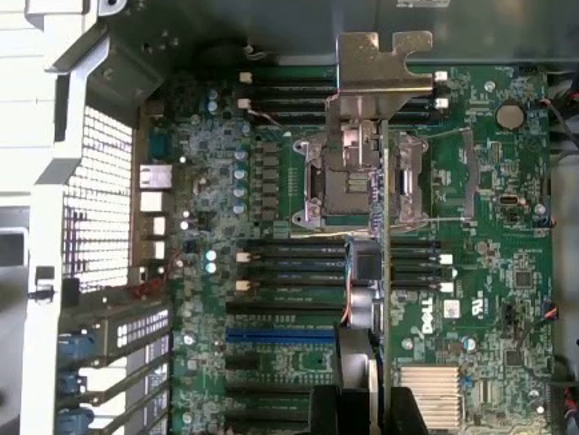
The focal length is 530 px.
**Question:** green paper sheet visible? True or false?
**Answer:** False

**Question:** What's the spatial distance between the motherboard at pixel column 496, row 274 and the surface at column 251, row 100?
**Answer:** 225 mm

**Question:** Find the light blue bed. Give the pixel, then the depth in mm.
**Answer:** Can't see any light blue bed

